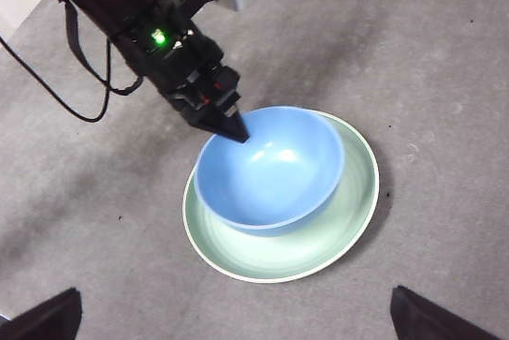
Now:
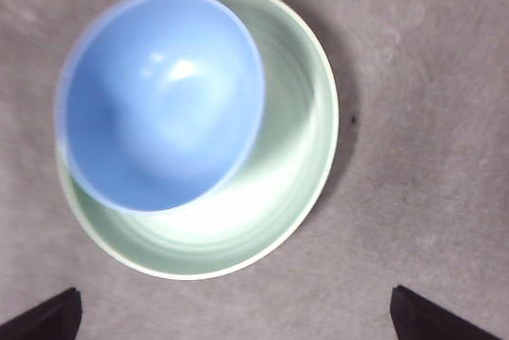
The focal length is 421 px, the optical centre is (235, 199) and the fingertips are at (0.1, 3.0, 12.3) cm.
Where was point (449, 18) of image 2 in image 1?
[450, 139]
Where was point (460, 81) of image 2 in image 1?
[460, 175]
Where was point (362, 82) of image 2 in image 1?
[394, 173]
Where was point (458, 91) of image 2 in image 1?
[459, 180]
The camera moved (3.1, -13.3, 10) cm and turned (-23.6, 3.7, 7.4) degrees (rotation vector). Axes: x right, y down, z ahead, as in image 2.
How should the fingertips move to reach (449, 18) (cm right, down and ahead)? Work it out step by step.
Match in image 1: (450, 139)
Lens distortion: small
Without the rotation = (450, 139) rotated by (23.6, -3.7, -7.4) degrees = (428, -87)
Shift in y = -87 - 18 = -105 px
Pixels from centre = -87 - 199 = -286 px
Depth = (focal length × move down - pixels from centre × move ahead) / shift = (421 × (-13.3) - (-286) × 10) / (-105) = (-5599.3 - (-2860)) / (-105) = -2739.3 / (-105) = 26.1 cm
Right of the camera = (x - centre x) × depth / focal length = (449 - 235) × 26.1 / 421 = 13.3 cm
Down from the camera = (y - centre y) × depth / focal length = (18 - 199) × 26.1 / 421 = -11.2 cm
Offset = (right, down, depth) - fingertips = (13.3, -11.2, 26.1) - (0.1, 3.0, 12.3) = (13.2, -14.2, 13.8) cm
Would closing now pinch that exact spot? no
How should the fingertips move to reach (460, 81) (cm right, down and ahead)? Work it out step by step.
Match in image 1: (460, 175)
Lens distortion: small
Without the rotation = (460, 175) rotated by (23.6, -3.7, -7.4) degrees = (436, -42)
Shift in y = -42 - 81 = -123 px
Pixels from centre = -42 - 199 = -241 px
Depth = (focal length × move down - pixels from centre × move ahead) / shift = (421 × (-13.3) - (-241) × 10) / (-123) = (-5599.3 - (-2410)) / (-123) = -3189.3 / (-123) = 25.9 cm
Right of the camera ≈ 13.7 cm
Down from the camera ≈ -7.2 cm
Offset = (right, down, depth) - fingertips = (13.7, -7.2, 25.9) - (0.1, 3.0, 12.3) = (13.6, -10.2, 13.6) cm
Would closing now pinch that exact spot? no
